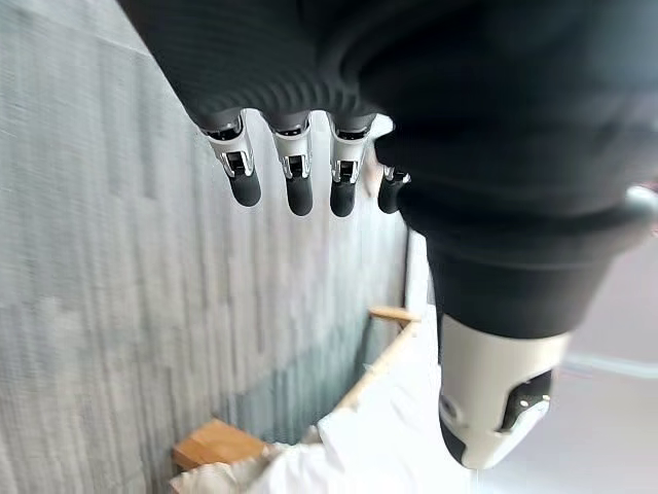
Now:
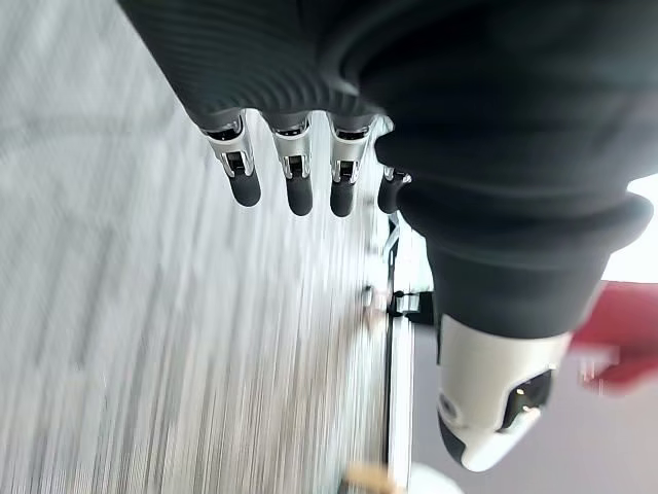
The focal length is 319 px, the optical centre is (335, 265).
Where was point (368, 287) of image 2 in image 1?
hidden
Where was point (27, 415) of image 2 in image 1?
[126, 227]
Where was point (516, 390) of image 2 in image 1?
on the gripper
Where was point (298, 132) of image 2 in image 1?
on the gripper
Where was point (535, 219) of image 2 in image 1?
on the gripper
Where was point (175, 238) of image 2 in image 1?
hidden
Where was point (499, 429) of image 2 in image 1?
on the gripper
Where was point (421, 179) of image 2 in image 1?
on the gripper
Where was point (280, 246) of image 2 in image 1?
hidden
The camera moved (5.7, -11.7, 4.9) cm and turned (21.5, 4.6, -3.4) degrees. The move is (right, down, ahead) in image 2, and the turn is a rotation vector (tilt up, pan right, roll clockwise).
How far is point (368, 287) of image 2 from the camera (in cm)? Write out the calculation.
Match in image 1: hidden, so can't triangulate
Estimated depth ≈ 175.4 cm
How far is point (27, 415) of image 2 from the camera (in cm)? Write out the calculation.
Match in image 1: (126, 227)
Lens distortion: small
Corrected for the turn = (126, 227) rotated by (-21.5, -4.6, 3.4) degrees = (82, 336)
Shift in y = 336 - 415 = -79 px
Pixels from centre = 336 - 265 = 71 px
Depth = (focal length * move down - pixels from centre * move ahead) / shift = (319 * (-11.7) - 71 * 4.9) / (-79) = (-3732.3 - 347.9) / (-79) = -4080.2 / (-79) = 51.6 cm
